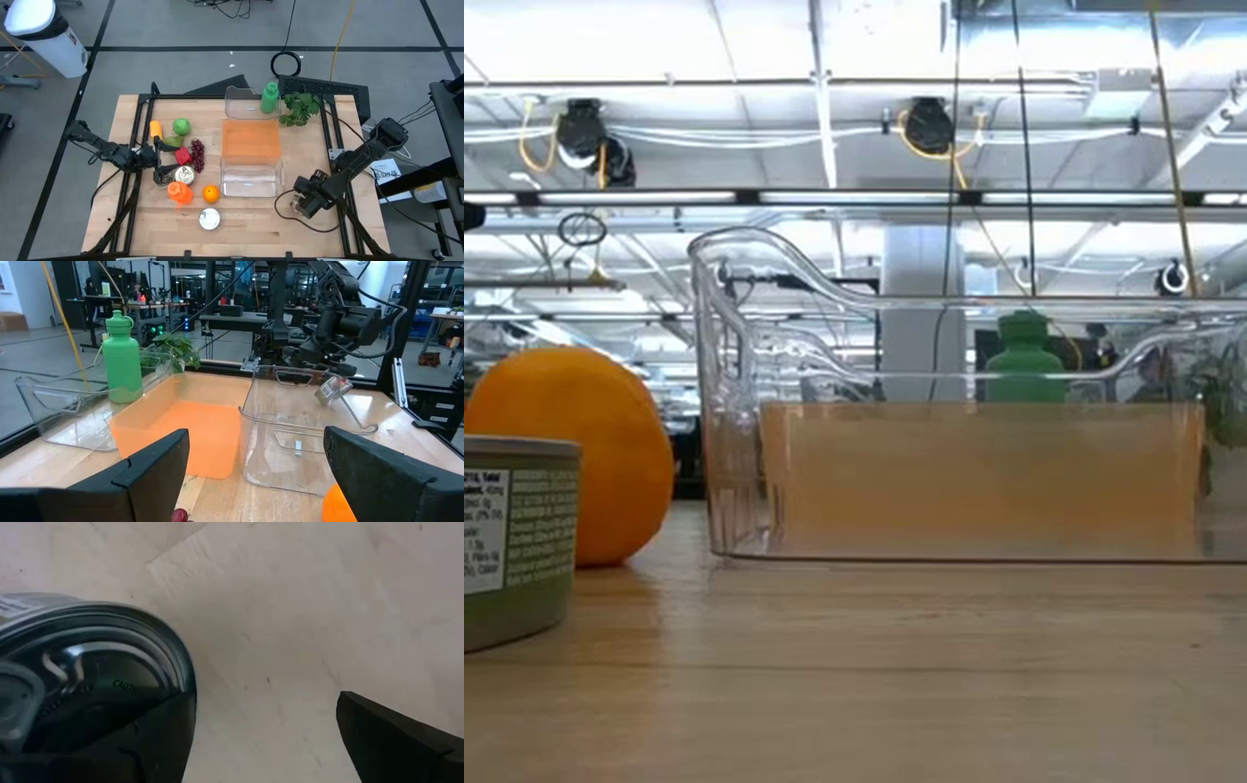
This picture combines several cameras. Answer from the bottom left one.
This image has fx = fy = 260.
Input: Let me know the depth of the point at x=454, y=591. [centimeters] A rough figure will do. Just the number.
Output: 13
Input: Which is more close to camera, the point at x=315, y=570 or the point at x=361, y=744?
Output: point at x=361, y=744
Input: Report the point-to-point distance between the point at x=315, y=570 and the point at x=361, y=744. [centimeters] A rough figure will do. Just the number.
Output: 8
Input: Looking at this photo, what's the depth of the point at x=446, y=614? [centimeters] A rough figure will do. Just the number.
Output: 13
